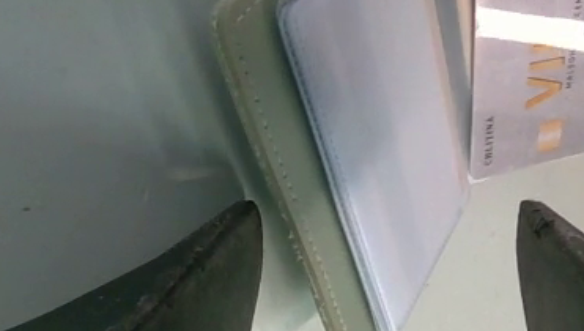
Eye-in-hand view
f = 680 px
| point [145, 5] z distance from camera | 4.9 inches |
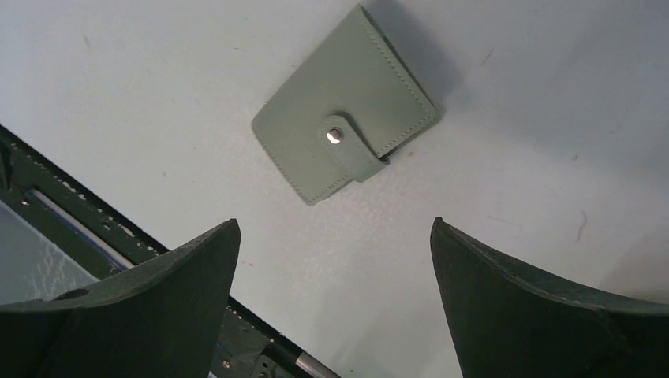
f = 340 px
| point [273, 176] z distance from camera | 10.4 inches |
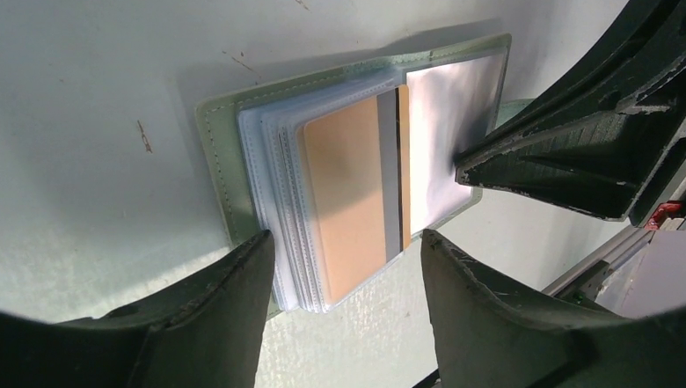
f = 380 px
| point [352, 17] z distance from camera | 5.7 inches |
